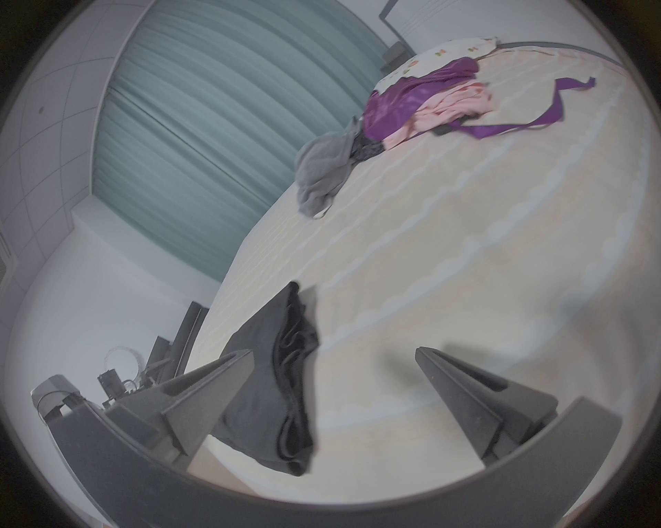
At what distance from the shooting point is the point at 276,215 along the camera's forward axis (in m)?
0.90

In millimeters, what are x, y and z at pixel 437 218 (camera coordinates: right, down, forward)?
(107, -45, 158)

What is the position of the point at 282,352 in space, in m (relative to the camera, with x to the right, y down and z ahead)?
(-0.053, 0.098, 0.184)

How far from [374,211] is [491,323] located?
0.653ft

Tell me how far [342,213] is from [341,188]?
4.93 inches

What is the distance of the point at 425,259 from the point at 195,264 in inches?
112.31

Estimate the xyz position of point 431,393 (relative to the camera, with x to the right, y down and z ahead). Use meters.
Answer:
(0.064, 0.082, 0.089)

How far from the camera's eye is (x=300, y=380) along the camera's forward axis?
0.17 meters

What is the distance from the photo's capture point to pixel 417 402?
92 mm

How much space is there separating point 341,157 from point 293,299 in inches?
14.12

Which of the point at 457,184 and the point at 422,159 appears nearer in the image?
the point at 457,184

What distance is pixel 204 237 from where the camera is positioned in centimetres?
186.0

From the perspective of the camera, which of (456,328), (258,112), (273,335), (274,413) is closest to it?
(456,328)

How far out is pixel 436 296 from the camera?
12.3 cm

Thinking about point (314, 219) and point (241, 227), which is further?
point (241, 227)

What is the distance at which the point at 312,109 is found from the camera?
1.11 metres

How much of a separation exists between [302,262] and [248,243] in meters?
0.97

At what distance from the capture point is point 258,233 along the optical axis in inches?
40.85

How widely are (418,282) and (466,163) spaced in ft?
0.52

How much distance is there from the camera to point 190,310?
197.9 cm

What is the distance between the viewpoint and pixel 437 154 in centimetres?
20.6

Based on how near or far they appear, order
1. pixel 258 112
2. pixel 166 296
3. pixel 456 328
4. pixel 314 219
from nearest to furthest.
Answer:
pixel 456 328, pixel 314 219, pixel 258 112, pixel 166 296

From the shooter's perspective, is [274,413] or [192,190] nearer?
[274,413]
